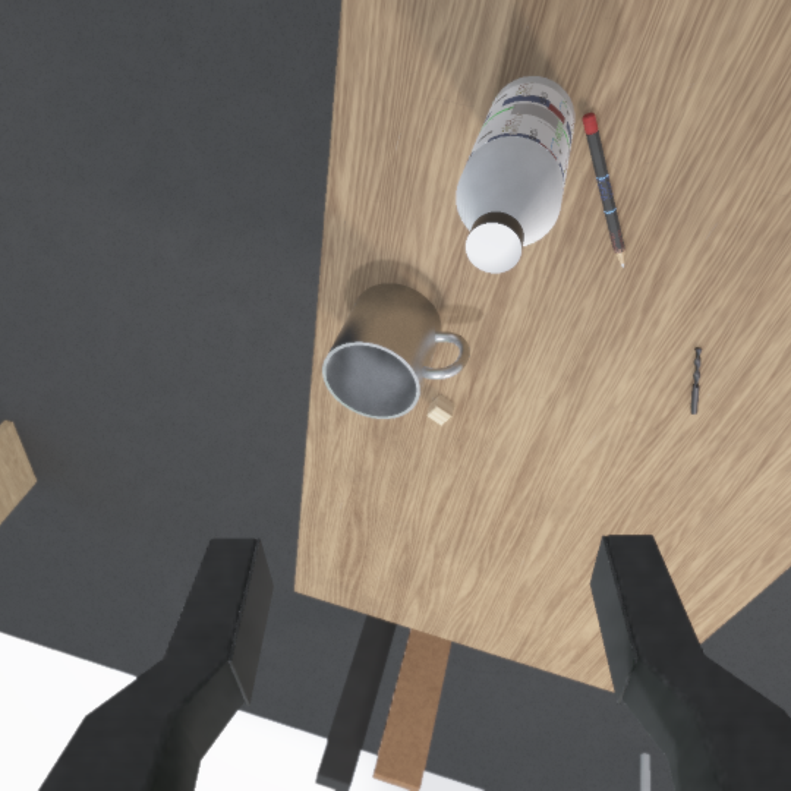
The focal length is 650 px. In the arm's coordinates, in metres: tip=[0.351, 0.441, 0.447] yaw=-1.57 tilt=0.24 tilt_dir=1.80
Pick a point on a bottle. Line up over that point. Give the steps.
Bottle: at (516, 172)
Spot straight below the gripper: (568, 29)
Offset right in the image ≈ -0.013 m
Offset up in the image ≈ -0.038 m
Image right, in the arm's axes = (cos(yaw), sin(yaw)) = (cos(-1.57), sin(-1.57)) = (0.001, -1.000)
Image up, in the arm's axes = (-sin(yaw), cos(yaw)) = (1.000, 0.001)
Move = offset right · image right + offset up · image up = -0.013 · (0.001, -1.000) + (-0.038) · (1.000, 0.001) = (-0.038, 0.013) m
Goal = tip + move = (0.351, 0.441) + (-0.038, 0.013) = (0.313, 0.454) m
Length of the move = √((-0.038)² + 0.013²) = 0.040 m
Lined up already (within 0.02 m)? 0.040 ≥ 0.02, so no
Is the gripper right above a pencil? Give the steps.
Pencil: at (604, 185)
Spot straight below the gripper: (568, 29)
Offset right in the image ≈ 0.041 m
Offset up in the image ≈ -0.102 m
Image right, in the arm's axes = (cos(yaw), sin(yaw)) = (cos(-1.57), sin(-1.57)) = (0.001, -1.000)
Image up, in the arm's axes = (-sin(yaw), cos(yaw)) = (1.000, 0.001)
Move = offset right · image right + offset up · image up = 0.041 · (0.001, -1.000) + (-0.102) · (1.000, 0.001) = (-0.102, -0.041) m
Goal = tip + move = (0.351, 0.441) + (-0.102, -0.041) = (0.249, 0.400) m
Length of the move = √((-0.102)² + (-0.041)²) = 0.110 m
Lined up (within 0.02 m)? 0.110 ≥ 0.02, so no
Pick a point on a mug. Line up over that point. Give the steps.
Mug: at (397, 333)
Spot straight below the gripper: (568, 29)
Offset right in the image ≈ -0.110 m
Offset up in the image ≈ -0.222 m
Image right, in the arm's axes = (cos(yaw), sin(yaw)) = (cos(-1.57), sin(-1.57)) = (0.001, -1.000)
Image up, in the arm's axes = (-sin(yaw), cos(yaw)) = (1.000, 0.001)
Move = offset right · image right + offset up · image up = -0.110 · (0.001, -1.000) + (-0.222) · (1.000, 0.001) = (-0.222, 0.110) m
Goal = tip + move = (0.351, 0.441) + (-0.222, 0.110) = (0.129, 0.551) m
Length of the move = √((-0.222)² + 0.110²) = 0.248 m
Lined up already (within 0.02 m)? 0.248 ≥ 0.02, so no
